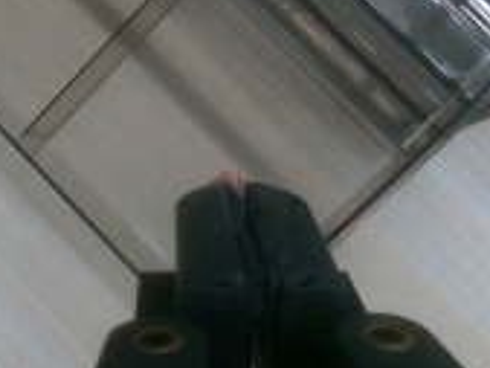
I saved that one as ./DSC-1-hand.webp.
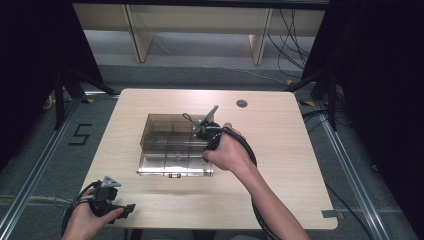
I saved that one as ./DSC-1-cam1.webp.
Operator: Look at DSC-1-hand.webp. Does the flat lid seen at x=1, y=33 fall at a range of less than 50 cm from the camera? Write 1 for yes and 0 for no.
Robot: 1
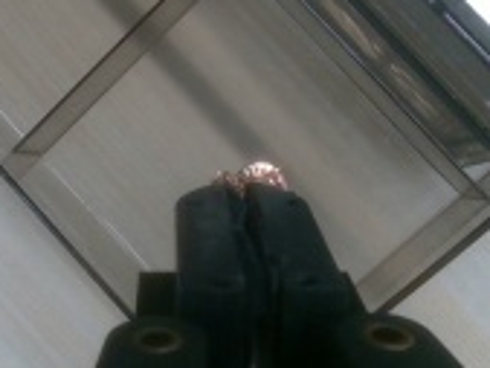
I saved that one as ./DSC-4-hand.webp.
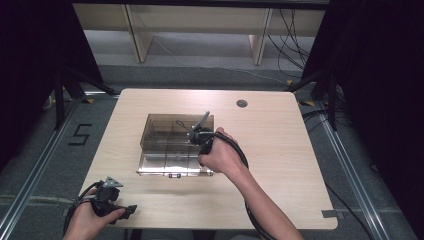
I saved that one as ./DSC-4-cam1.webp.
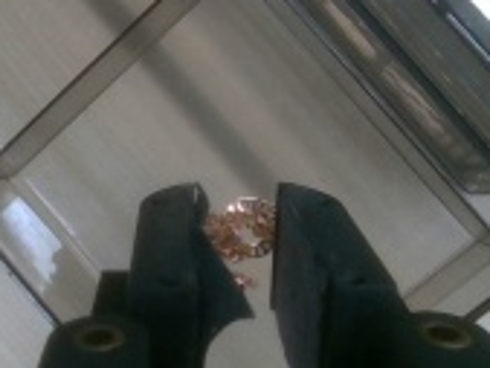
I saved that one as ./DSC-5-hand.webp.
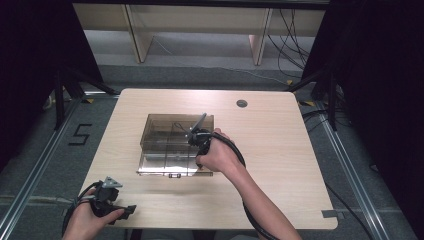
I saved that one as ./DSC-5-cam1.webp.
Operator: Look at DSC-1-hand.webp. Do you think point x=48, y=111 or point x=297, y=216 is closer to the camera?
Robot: Point x=297, y=216, I think.
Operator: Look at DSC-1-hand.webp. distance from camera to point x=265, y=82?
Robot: I'd say 24.0 cm.
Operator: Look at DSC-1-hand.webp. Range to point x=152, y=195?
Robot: 23.9 cm from the camera.
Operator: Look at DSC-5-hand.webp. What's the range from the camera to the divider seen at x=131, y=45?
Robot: 19.2 cm.
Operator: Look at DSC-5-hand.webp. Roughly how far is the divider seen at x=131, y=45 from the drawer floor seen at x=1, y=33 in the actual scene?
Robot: About 4.2 cm, straight-line.
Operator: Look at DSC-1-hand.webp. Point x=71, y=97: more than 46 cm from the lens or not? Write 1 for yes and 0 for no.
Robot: 0
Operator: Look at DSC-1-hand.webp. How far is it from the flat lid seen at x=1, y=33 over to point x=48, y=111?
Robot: About 3.6 cm apart.
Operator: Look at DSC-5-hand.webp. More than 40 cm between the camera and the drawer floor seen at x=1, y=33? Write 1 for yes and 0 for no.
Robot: 0
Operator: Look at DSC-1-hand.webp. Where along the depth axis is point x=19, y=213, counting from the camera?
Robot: 23.9 cm or so.
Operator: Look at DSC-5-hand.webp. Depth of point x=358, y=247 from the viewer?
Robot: 8.9 cm from the camera.
